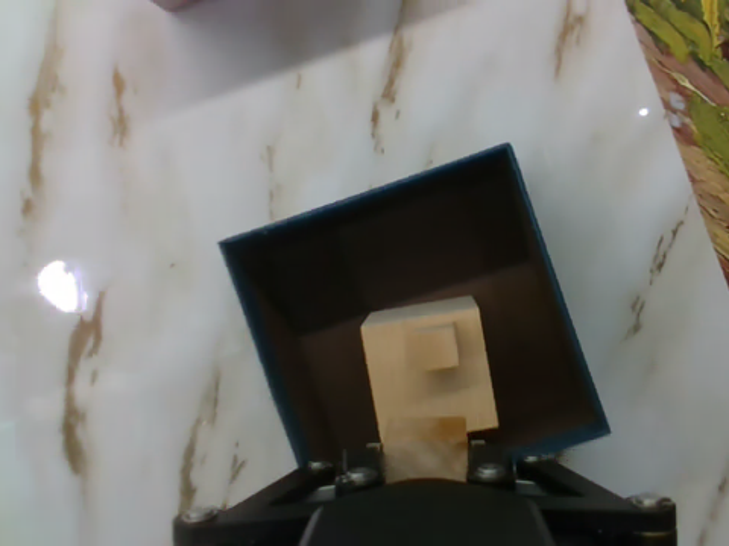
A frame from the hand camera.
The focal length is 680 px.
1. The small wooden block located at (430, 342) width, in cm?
2.4 cm or so.
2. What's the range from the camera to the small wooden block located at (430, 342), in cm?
About 31.3 cm from the camera.
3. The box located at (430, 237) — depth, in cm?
I'd say 38.8 cm.
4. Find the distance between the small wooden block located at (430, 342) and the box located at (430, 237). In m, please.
About 0.091 m, straight-line.
